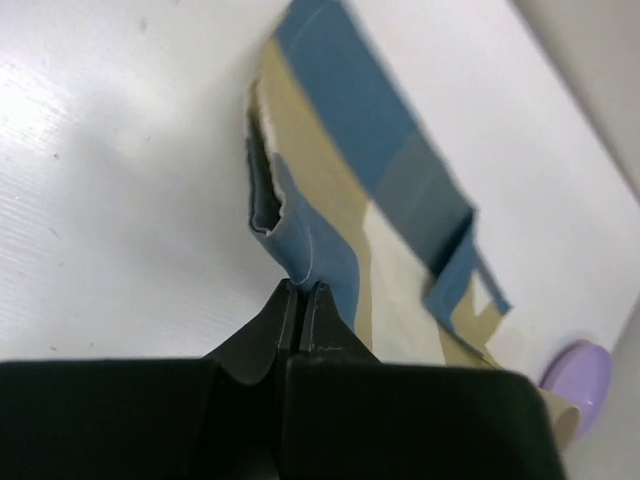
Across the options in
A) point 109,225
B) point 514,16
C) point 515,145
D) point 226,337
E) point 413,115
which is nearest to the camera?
point 109,225

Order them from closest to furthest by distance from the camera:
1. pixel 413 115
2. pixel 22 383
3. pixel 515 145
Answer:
pixel 22 383 < pixel 413 115 < pixel 515 145

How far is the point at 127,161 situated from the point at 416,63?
0.294 meters

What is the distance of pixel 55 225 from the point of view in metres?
0.300

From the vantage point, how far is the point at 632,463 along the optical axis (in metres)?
0.758

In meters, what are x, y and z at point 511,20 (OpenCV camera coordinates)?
(0.220, -0.253, 0.470)

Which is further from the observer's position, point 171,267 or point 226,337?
point 226,337

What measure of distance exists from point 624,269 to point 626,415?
0.300m

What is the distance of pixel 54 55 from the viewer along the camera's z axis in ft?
0.915

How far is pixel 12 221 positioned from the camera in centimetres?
28.7

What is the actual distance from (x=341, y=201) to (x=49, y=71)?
0.818 ft

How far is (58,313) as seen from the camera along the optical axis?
31.4cm

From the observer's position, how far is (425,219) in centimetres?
46.3

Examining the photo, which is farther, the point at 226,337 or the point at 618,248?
the point at 618,248

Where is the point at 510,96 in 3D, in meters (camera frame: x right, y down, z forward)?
(0.231, -0.174, 0.496)

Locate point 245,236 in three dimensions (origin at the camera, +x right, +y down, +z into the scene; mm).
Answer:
(-68, -3, 375)

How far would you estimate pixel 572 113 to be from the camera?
56.2 centimetres

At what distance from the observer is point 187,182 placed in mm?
339

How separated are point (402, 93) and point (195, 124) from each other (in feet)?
0.699

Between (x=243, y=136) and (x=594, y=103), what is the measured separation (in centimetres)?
48.9

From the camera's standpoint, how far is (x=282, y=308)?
4.44 inches

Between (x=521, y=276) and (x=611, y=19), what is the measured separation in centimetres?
32.7
